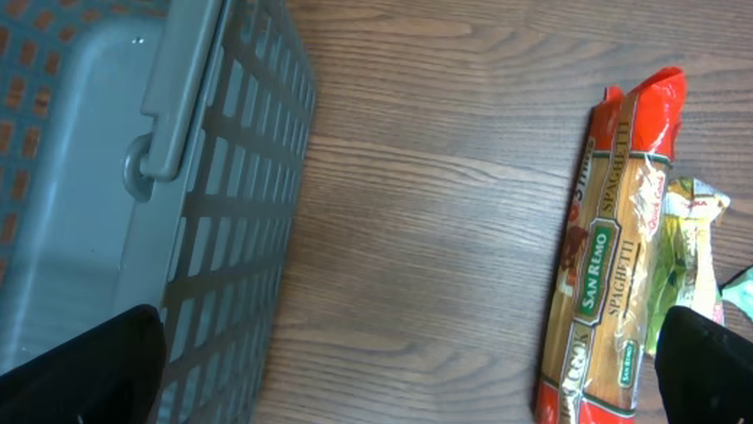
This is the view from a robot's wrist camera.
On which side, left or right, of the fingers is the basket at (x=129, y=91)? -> left
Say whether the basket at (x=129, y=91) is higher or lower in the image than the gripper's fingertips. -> higher
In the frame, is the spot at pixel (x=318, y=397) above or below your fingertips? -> below
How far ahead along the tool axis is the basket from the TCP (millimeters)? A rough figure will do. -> 344
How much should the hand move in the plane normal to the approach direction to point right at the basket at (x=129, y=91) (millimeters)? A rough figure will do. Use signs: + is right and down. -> (-251, 55)
